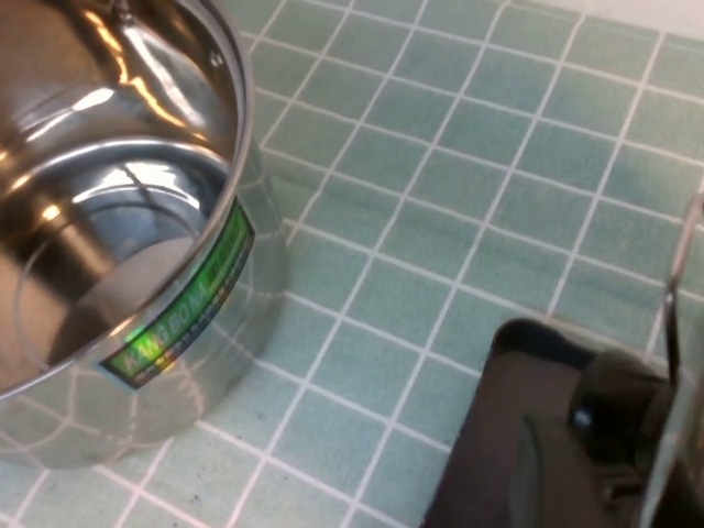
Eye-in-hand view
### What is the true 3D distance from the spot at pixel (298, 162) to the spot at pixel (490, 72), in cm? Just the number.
13.6

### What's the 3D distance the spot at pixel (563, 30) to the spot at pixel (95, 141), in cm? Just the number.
29.9

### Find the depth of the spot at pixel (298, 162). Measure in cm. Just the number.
40.9

